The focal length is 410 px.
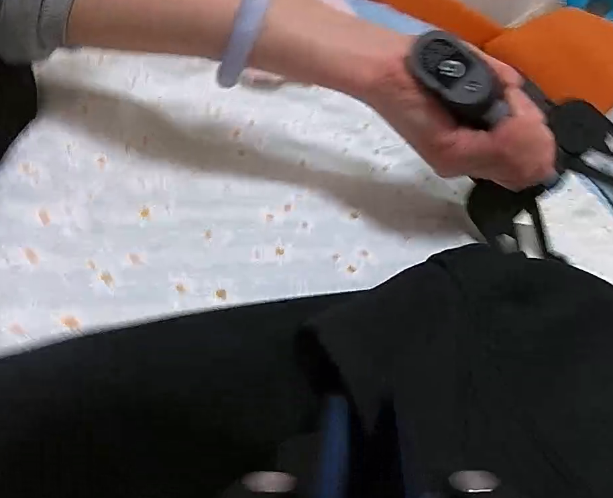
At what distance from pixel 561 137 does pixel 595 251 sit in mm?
288

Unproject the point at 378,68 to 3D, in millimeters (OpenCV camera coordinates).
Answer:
(36, -99, 206)

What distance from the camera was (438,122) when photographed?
0.644 feet

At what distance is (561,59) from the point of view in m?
0.901

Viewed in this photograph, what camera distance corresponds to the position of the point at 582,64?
0.849 metres

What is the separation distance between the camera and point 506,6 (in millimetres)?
1230

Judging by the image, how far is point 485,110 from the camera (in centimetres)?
18.1

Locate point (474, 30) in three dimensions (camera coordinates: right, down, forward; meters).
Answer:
(0.479, -0.689, 1.056)

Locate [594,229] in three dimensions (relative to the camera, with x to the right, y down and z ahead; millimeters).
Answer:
(403, -39, 478)

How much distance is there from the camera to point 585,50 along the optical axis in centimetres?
85.6

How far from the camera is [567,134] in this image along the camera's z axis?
234 mm

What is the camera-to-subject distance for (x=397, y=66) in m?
0.203

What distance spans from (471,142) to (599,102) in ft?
3.094

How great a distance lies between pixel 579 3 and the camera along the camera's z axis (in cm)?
103.9

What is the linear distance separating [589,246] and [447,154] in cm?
37.6
